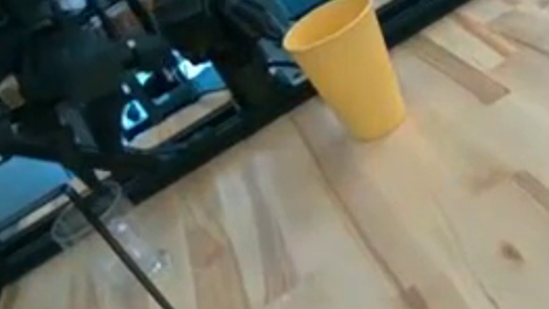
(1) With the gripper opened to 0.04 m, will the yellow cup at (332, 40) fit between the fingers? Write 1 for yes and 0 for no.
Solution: 0
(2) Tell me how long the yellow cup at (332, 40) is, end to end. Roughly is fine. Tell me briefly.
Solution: Looks like 0.12 m.
